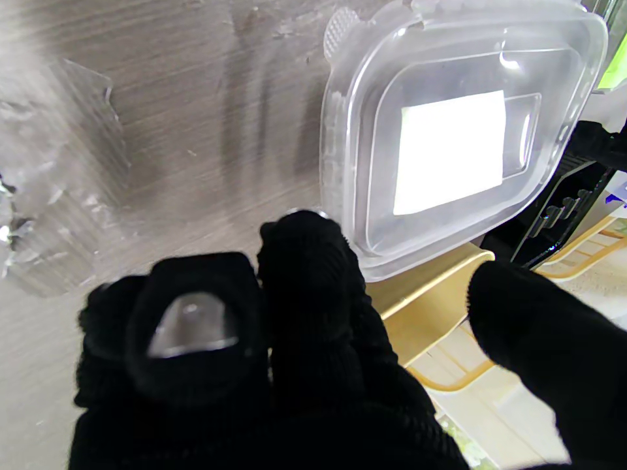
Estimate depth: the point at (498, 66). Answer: approximately 16.1 centimeters
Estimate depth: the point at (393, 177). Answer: approximately 15.8 centimeters
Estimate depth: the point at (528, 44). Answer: approximately 16.2 centimeters
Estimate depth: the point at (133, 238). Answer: approximately 14.7 centimeters
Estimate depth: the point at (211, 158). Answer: approximately 14.9 centimeters
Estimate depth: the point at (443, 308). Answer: approximately 31.1 centimeters
